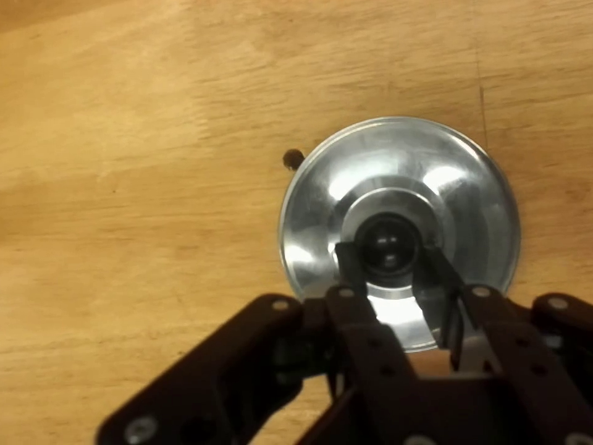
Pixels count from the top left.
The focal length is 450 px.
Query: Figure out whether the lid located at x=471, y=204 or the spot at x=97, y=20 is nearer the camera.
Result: Of the spot at x=97, y=20 and the lid located at x=471, y=204, the one in front from the camera's view is the lid located at x=471, y=204.
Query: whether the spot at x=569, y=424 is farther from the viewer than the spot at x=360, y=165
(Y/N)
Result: N
